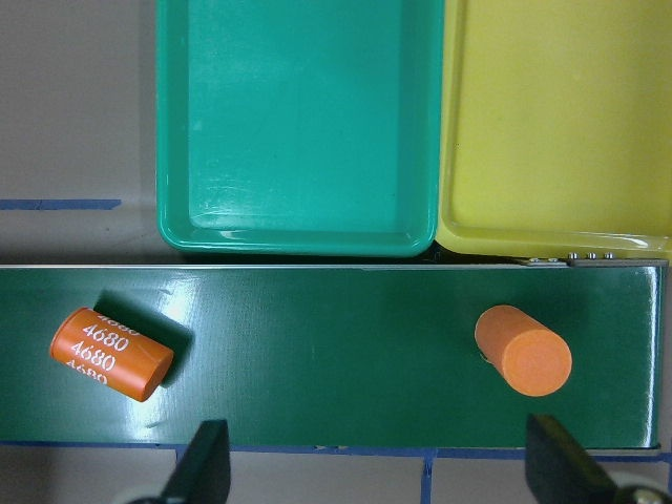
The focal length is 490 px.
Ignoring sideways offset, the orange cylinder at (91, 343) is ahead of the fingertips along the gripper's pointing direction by 22 centimeters.
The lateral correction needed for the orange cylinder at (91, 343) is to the left.
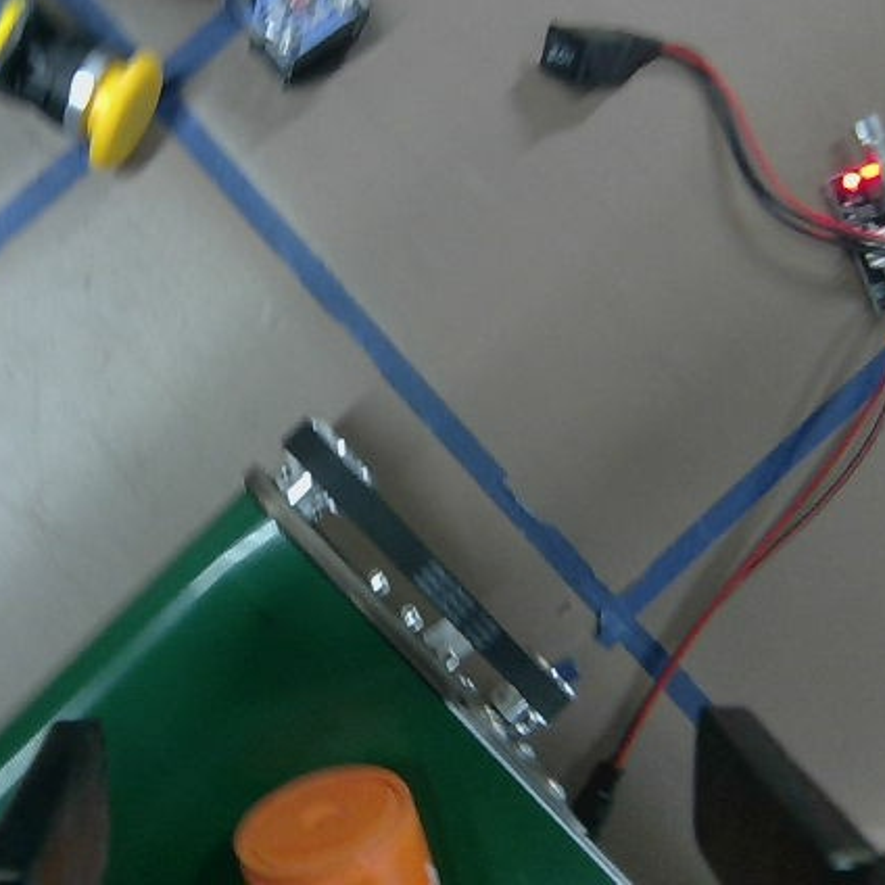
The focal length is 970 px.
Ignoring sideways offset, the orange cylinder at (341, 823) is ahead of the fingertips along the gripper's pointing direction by 7 centimeters.
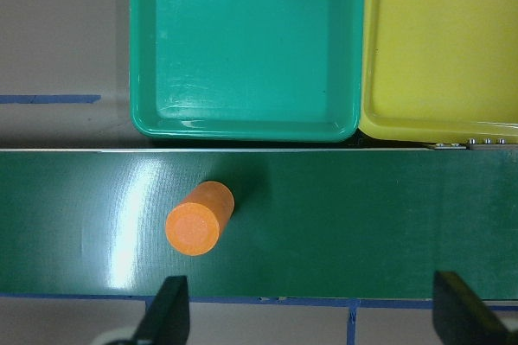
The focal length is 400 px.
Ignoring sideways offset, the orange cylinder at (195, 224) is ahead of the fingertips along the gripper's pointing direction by 14 centimeters.
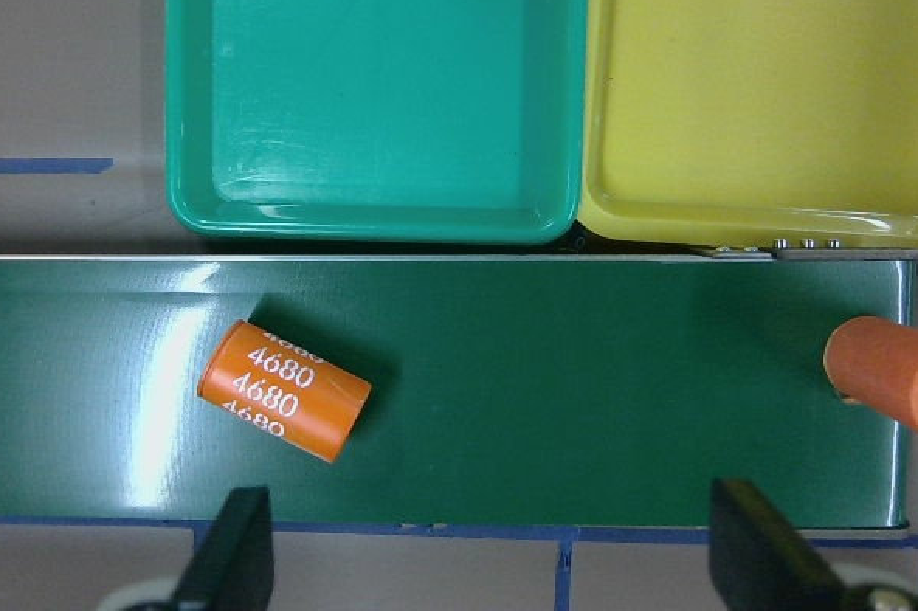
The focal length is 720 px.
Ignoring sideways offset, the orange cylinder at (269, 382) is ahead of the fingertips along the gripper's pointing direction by 21 centimeters.
